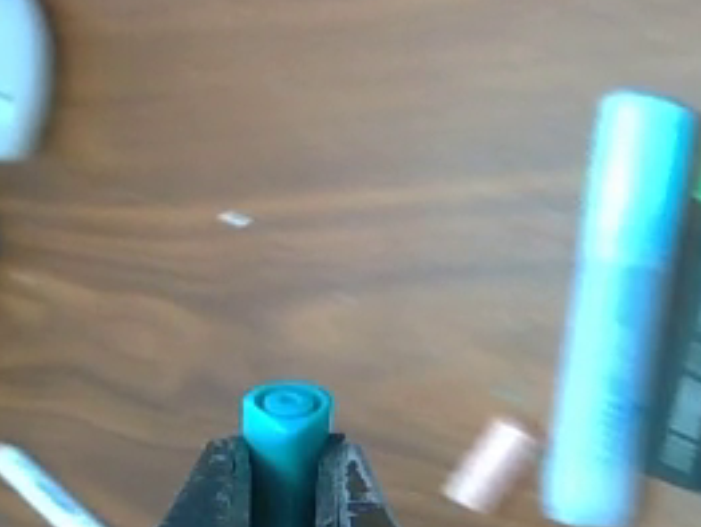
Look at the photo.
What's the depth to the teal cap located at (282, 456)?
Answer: 13.4 cm
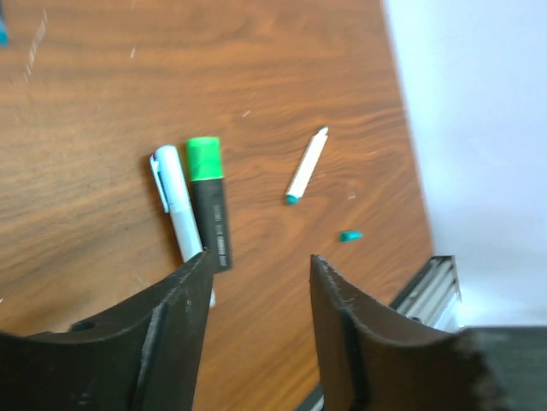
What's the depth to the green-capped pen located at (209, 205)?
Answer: 25.4 cm
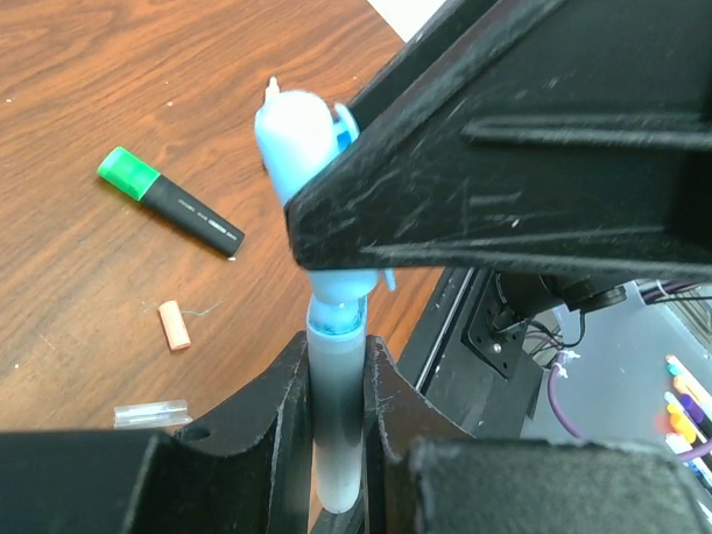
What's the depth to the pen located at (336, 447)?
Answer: 12.7 cm
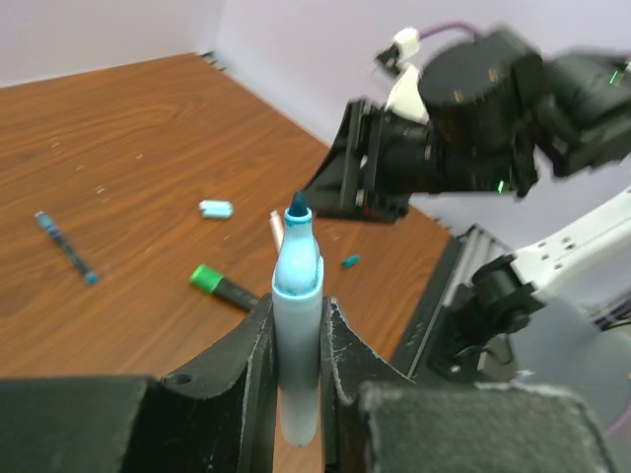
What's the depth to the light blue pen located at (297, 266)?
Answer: 10.3 cm
